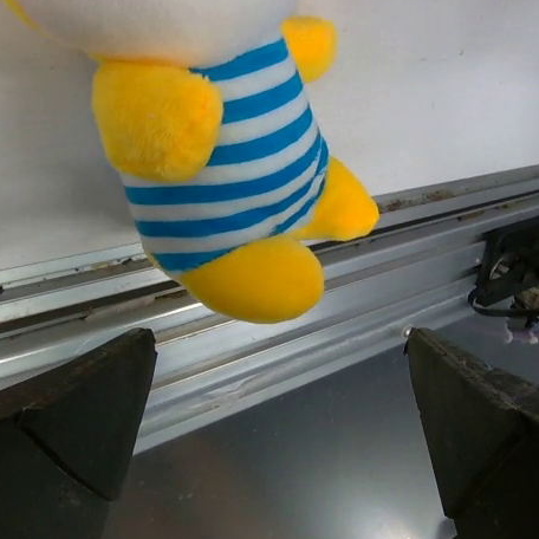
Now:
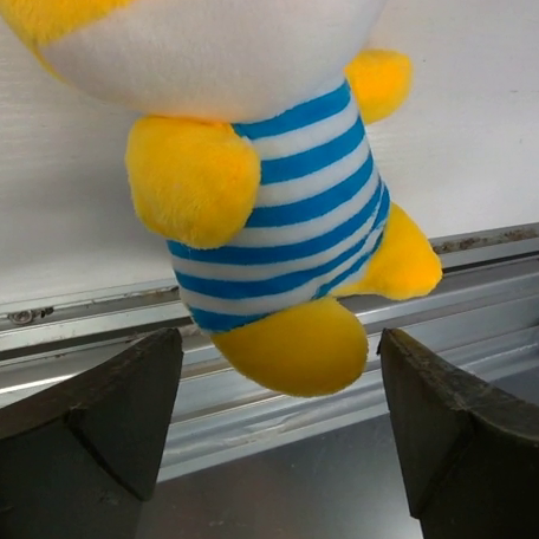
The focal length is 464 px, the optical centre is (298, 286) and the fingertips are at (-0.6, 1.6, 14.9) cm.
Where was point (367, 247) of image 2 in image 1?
[312, 191]
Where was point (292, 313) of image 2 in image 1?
[254, 247]
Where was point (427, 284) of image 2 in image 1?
[368, 223]
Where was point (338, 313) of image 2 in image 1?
[295, 247]
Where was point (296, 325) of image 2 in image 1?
[258, 258]
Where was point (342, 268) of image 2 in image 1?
[293, 210]
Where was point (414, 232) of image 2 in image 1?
[351, 179]
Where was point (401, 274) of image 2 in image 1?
[345, 215]
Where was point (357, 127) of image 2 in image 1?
[296, 78]
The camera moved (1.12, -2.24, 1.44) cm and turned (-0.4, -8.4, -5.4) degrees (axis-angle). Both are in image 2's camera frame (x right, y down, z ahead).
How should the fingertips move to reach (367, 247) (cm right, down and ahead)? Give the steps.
Same point in image 1: (312, 191)
Lens distortion: small
Without the rotation = (312, 191) rotated by (0.4, 8.4, 5.4) degrees = (390, 191)
Parallax in y = 191 - 247 = -56 px
Pixels from centre = 191 - 286 = -95 px
Depth = (focal length * move down - pixels from centre * move ahead) / parallax = (464 * (-2.24) - (-95) * 1.44) / (-56) = (-1039.36 - (-136.8)) / (-56) = -902.56 / (-56) = 16.1 cm
Right of the camera = (x - centre x) * depth / focal length = (367 - 298) * 16.1 / 464 = 2.4 cm
Down from the camera = (y - centre y) * depth / focal length = (247 - 286) * 16.1 / 464 = -1.4 cm
From the fingertips = (right, down, depth) - fingertips = (2.4, -1.4, 16.1) - (-0.6, 1.6, 14.9) = (3.0, -3.0, 1.2) cm
Between the fingers? no
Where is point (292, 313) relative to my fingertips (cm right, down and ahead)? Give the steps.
Same point in image 1: (254, 247)
Lens distortion: small
Without the rotation = (254, 247) rotated by (0.4, 8.4, 5.4) degrees = (326, 243)
Parallax in y = 243 - 313 = -70 px
Pixels from centre = 243 - 286 = -43 px
Depth = (focal length * move down - pixels from centre * move ahead) / parallax = (464 * (-2.24) - (-43) * 1.44) / (-70) = (-1039.36 - (-61.92)) / (-70) = -977.44 / (-70) = 14.0 cm
Right of the camera = (x - centre x) * depth / focal length = (292 - 298) * 14.0 / 464 = -0.2 cm
Down from the camera = (y - centre y) * depth / focal length = (313 - 286) * 14.0 / 464 = 0.8 cm
From the fingertips = (right, down, depth) - fingertips = (-0.2, 0.8, 14.0) - (-0.6, 1.6, 14.9) = (0.4, -0.8, -0.9) cm
Between the fingers? maybe
